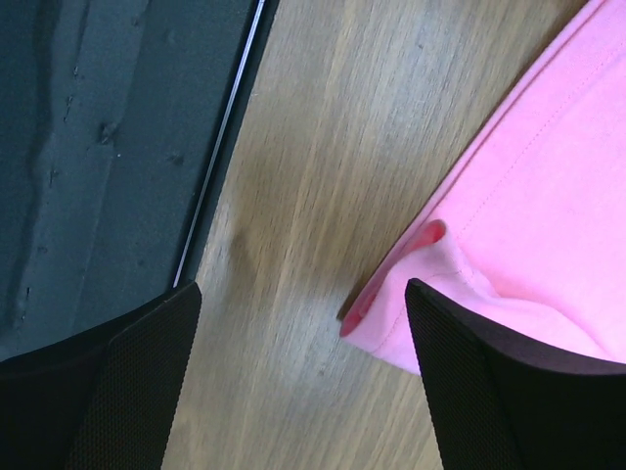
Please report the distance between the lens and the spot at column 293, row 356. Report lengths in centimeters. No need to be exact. About 19 cm
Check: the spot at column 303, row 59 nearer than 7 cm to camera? No
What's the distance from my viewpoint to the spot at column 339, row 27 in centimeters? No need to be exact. About 16 cm
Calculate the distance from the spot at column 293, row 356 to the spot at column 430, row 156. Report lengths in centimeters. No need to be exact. About 12 cm
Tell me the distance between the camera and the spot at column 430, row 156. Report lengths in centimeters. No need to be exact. About 17 cm
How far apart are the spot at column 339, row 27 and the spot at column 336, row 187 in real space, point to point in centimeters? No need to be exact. About 7 cm
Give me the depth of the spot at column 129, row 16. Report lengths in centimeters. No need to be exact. About 16 cm
